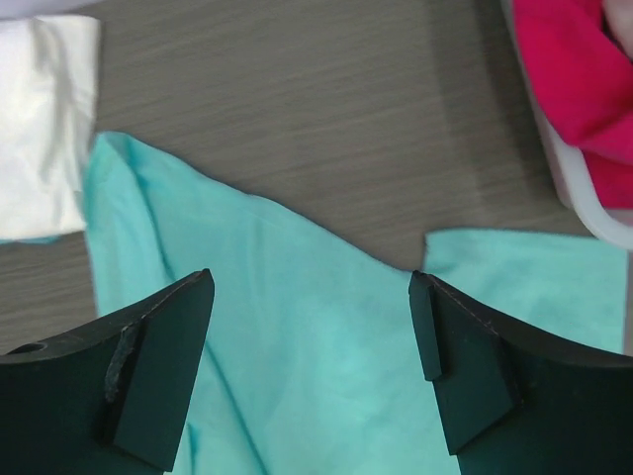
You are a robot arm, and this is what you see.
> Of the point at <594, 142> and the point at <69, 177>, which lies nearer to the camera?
The point at <594, 142>
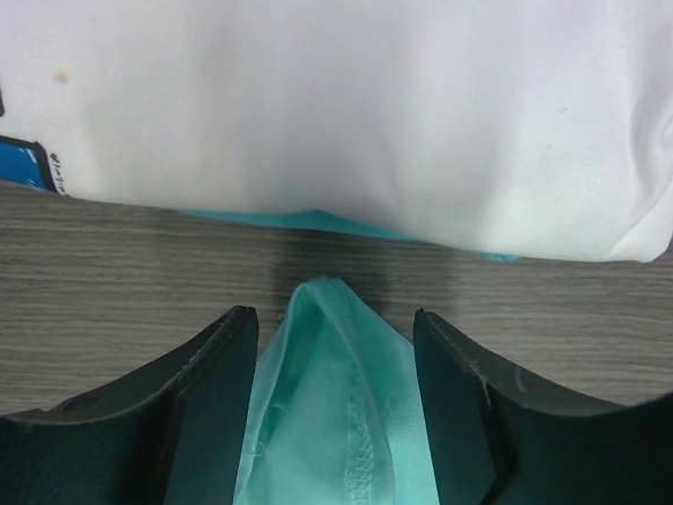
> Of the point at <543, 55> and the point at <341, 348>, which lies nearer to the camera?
The point at <543, 55>
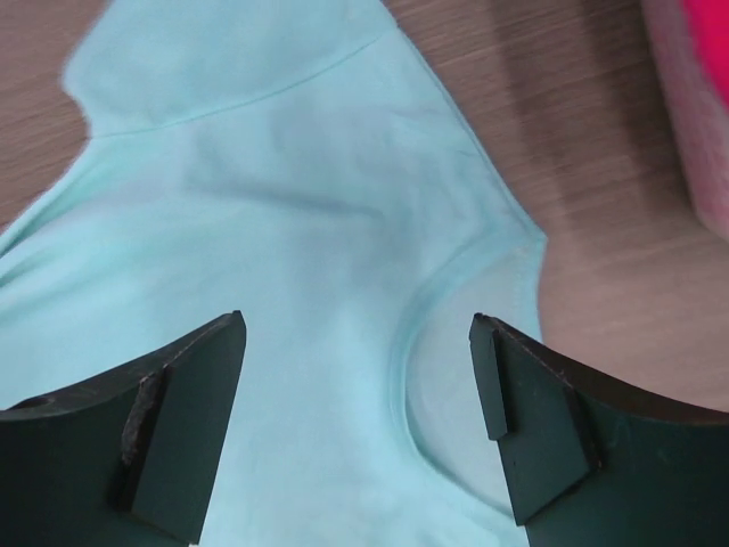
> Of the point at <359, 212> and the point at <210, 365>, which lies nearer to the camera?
The point at <210, 365>
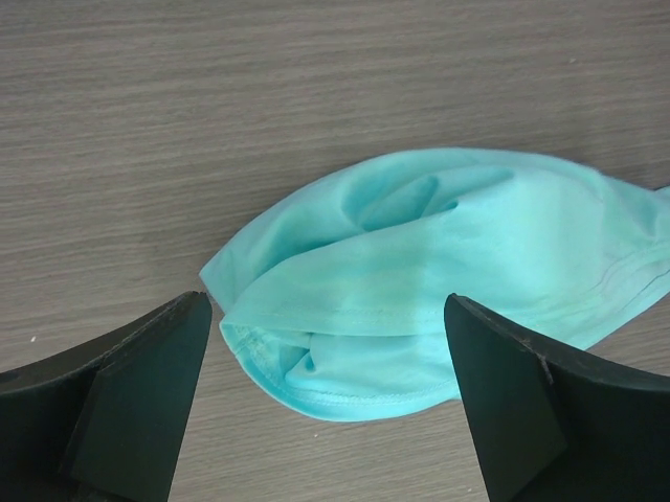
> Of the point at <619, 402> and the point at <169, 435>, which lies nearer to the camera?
The point at <619, 402>
